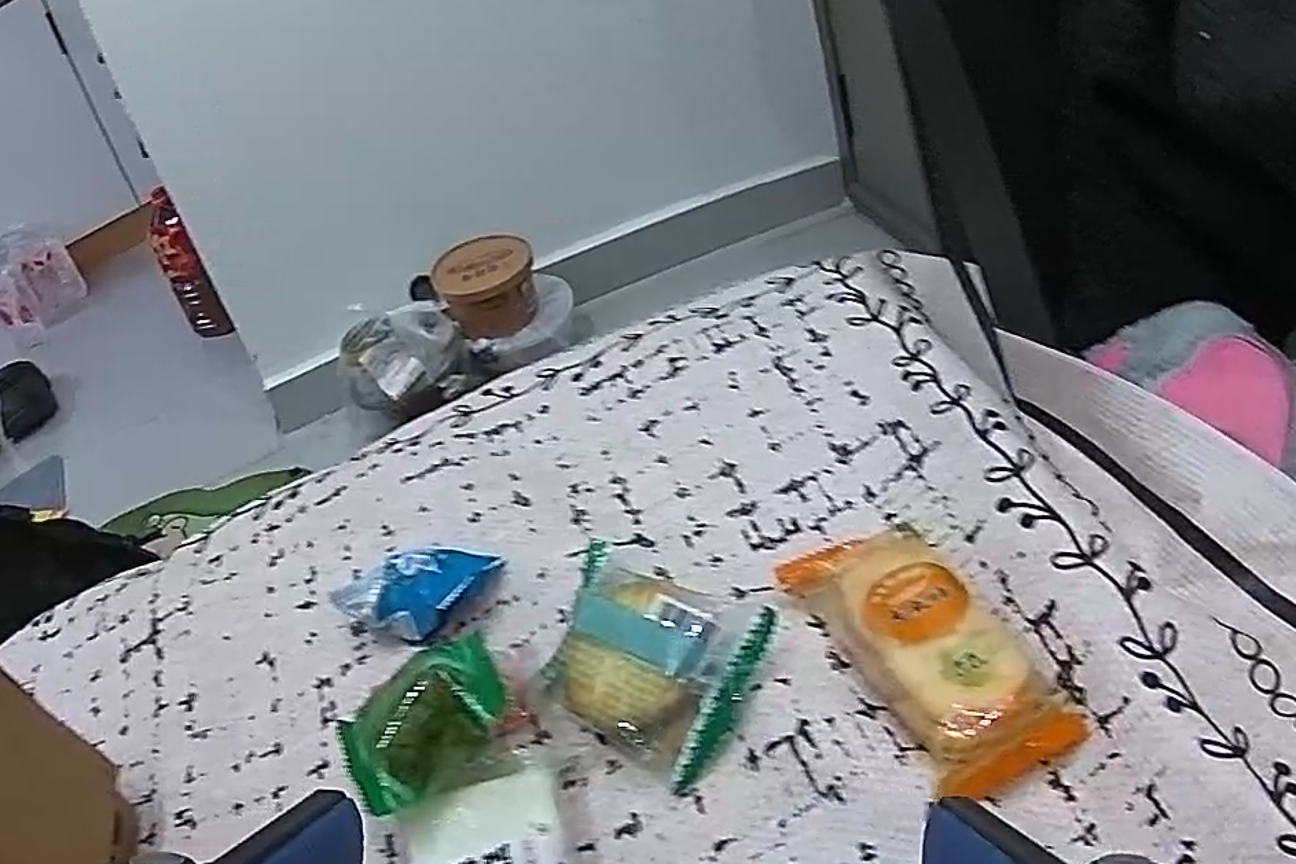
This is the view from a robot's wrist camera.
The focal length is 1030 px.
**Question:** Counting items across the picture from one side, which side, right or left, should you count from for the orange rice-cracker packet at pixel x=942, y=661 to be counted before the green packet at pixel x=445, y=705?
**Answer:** right

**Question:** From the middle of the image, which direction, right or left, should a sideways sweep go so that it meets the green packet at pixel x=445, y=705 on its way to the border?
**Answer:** left

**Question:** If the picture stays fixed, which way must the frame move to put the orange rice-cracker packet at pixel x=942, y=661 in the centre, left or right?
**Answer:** right

